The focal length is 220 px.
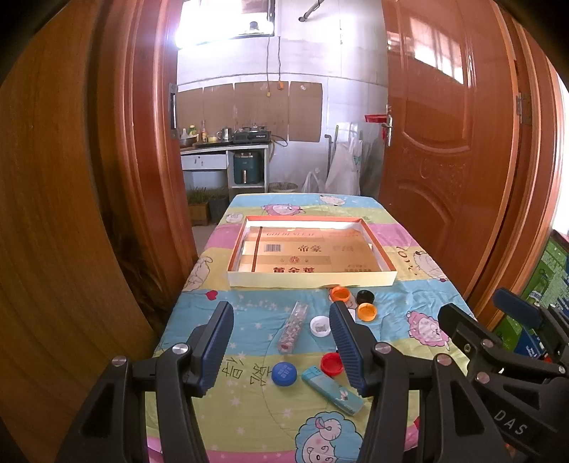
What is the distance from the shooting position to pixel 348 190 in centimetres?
157.8

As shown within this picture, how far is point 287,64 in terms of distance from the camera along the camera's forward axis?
1.621 meters

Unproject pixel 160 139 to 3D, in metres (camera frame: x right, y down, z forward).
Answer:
(-0.184, -0.164, 0.260)

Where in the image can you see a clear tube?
(293, 326)

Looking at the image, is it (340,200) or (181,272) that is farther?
(340,200)

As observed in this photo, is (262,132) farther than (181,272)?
Yes

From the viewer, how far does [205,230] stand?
1930mm

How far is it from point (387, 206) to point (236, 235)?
0.953 m

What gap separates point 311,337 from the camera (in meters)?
0.283

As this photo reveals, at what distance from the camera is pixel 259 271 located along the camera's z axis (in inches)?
15.92

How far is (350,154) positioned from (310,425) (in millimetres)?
1608

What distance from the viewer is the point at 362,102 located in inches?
71.61

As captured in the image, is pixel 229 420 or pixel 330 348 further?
pixel 330 348

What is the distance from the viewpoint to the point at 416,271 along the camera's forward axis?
40.1 cm

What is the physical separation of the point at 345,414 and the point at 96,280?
1.005ft

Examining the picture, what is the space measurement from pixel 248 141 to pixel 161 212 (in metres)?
1.532

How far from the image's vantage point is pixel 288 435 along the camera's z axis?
0.546 ft

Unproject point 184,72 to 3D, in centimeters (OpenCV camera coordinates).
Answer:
(-105.4, -189.5, 159.7)

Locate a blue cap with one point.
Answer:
(283, 373)
